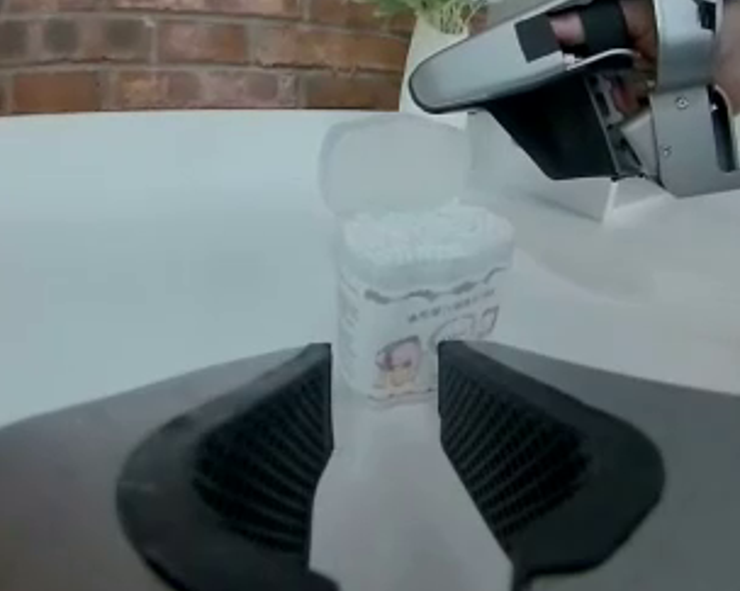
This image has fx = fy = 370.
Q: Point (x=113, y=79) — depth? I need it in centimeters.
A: It's roughly 32.4 centimeters from the lens.
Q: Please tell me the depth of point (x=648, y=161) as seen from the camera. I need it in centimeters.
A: Somewhere near 13.9 centimeters.
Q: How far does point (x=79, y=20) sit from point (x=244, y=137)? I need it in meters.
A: Around 0.244 meters, point to point.
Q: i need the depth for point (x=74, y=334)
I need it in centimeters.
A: Depth: 17.8 centimeters.
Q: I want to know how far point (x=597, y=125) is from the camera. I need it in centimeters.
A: Point (x=597, y=125) sits about 16.3 centimeters away.
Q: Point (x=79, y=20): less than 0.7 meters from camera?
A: yep
